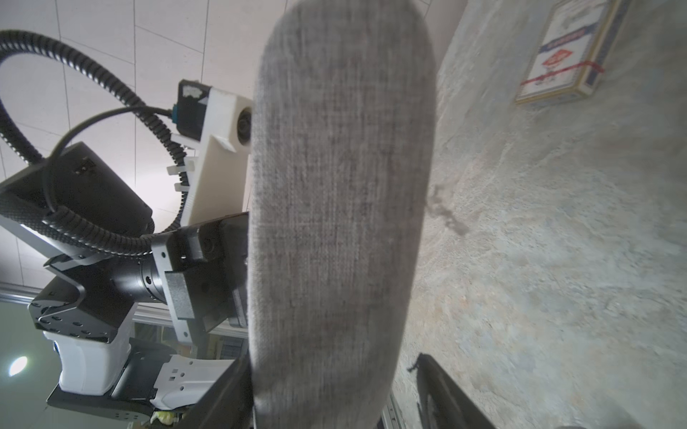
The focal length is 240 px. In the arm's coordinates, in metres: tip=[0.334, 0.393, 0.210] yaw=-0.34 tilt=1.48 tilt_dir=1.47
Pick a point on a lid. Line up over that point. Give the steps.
Lid: at (334, 204)
Spot straight below the gripper: (647, 418)
Offset right in the picture ≈ 0.062 m, ignoring height (the point only appears left of the landing spot because of the viewpoint)
Offset up in the picture ≈ 0.009 m
Picture right, in the arm's axes = (cos(yaw), sin(yaw)) = (cos(-0.34), sin(-0.34)) = (0.943, -0.333)
Picture up, in the arm's axes = (-sin(yaw), cos(yaw)) = (0.333, 0.943)
Move = offset right × picture right + offset up × picture up = 0.062 × (0.943, -0.333) + 0.009 × (0.333, 0.943) = (0.061, -0.012) m
Goal = tip + move = (0.334, 0.393) + (0.061, -0.012) = (0.395, 0.381) m
Distance to move = √(0.061² + (-0.012)²) = 0.062 m
Already lined up (within 0.02 m)? 0.062 ≥ 0.02, so no
